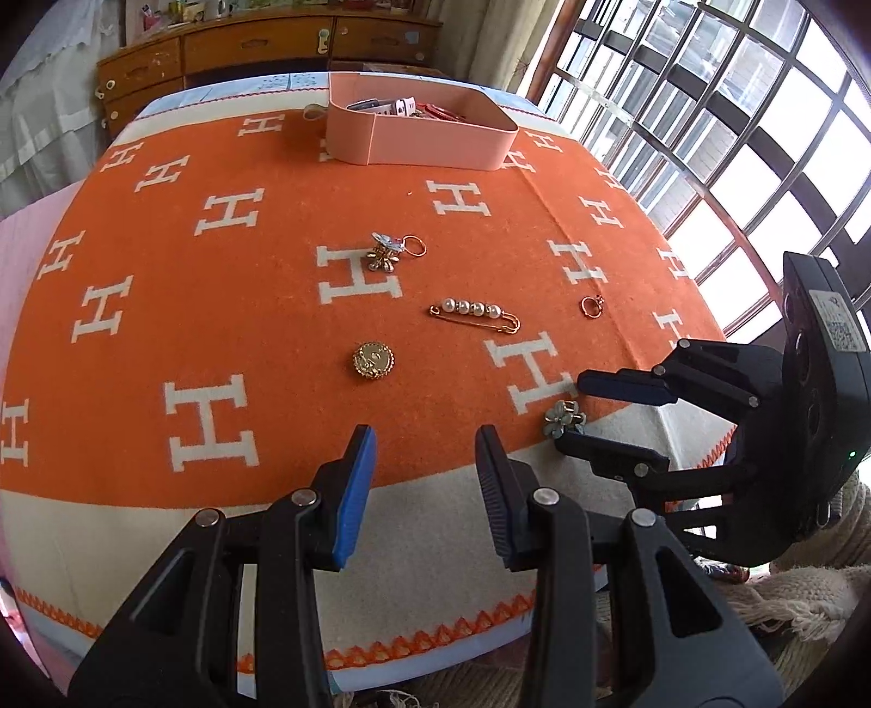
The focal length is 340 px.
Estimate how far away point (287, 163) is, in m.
0.231
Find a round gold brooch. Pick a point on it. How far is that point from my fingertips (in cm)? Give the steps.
Where the fingertips would meet: pixel (426, 430), depth ≈ 13.1 cm
Round gold brooch: pixel (373, 357), depth ≈ 16.1 cm
Ahead = object depth - fingertip depth = 16.1 - 13.1 = 3.0 cm
Right of the fingertips ≈ -2.5 cm
Down from the fingertips ≈ -2.8 cm
Straight-line distance = sqrt(ahead^2 + right^2 + down^2) = sqrt(3.0^2 + (-2.5)^2 + (-2.8)^2) = 4.8 cm
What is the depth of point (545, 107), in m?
0.812
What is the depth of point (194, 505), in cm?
10.9
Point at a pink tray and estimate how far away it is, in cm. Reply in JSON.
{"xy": [361, 139], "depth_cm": 22.5}
